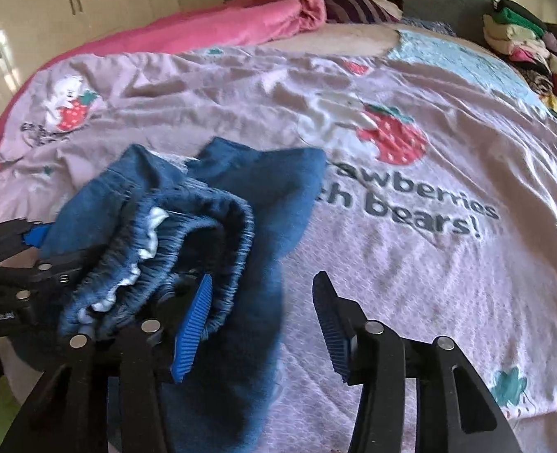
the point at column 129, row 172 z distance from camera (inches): 6
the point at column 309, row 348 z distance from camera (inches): 5
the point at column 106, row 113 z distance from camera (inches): 14
